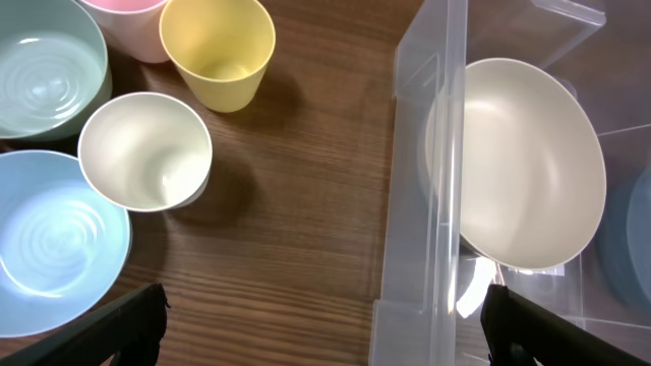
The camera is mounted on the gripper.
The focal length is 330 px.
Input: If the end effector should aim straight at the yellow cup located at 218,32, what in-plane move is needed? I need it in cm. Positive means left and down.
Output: (9.0, -6.5)
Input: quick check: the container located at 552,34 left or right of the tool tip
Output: right
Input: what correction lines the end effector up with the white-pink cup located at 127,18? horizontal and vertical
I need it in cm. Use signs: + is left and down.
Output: (13.4, -7.5)
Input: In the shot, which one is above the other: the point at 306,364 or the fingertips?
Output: the fingertips
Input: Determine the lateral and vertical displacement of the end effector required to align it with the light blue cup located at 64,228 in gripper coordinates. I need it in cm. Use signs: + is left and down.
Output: (20.3, 7.1)
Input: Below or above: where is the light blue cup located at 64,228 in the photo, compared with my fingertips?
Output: above
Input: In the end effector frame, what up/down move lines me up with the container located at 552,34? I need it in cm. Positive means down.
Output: -6.3
